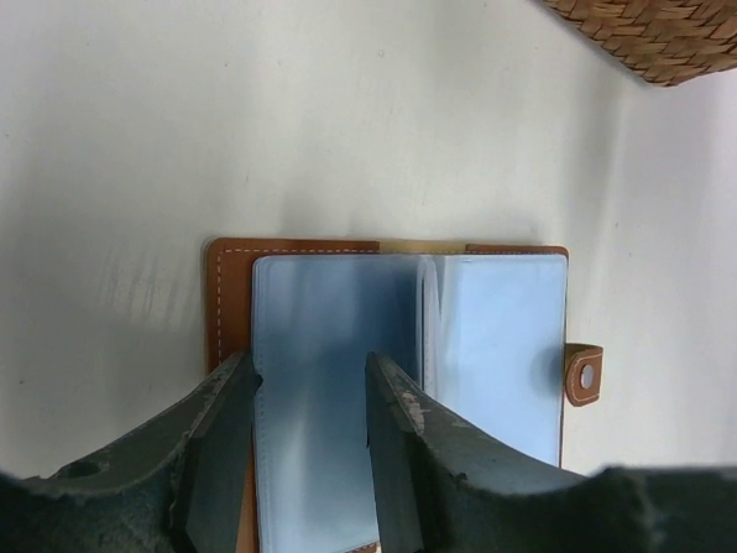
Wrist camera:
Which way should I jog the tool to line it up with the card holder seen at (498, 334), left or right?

Right.

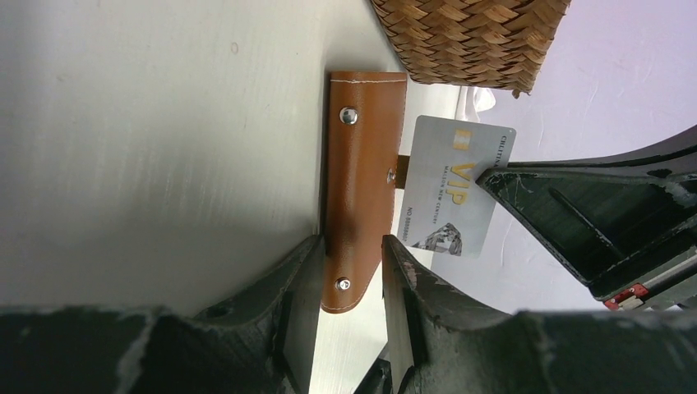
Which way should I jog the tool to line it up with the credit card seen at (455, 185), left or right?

Right.

